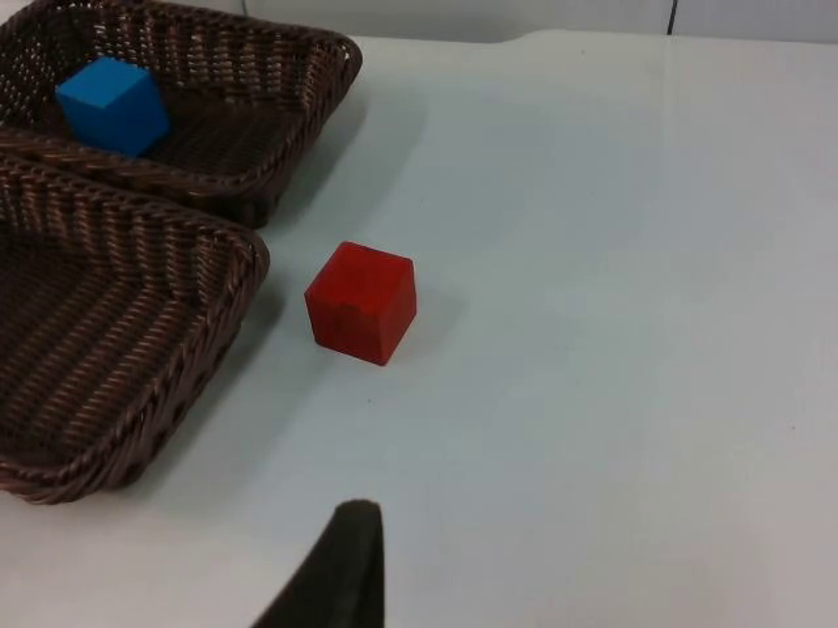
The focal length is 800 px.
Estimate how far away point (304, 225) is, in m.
0.575
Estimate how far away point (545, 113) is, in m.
0.646
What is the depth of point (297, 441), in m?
0.457
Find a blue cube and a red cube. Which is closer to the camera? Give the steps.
Blue cube: pixel (111, 104), depth ≈ 56.3 cm
Red cube: pixel (362, 295), depth ≈ 46.2 cm
Comparison: 46.2 < 56.3
Answer: red cube
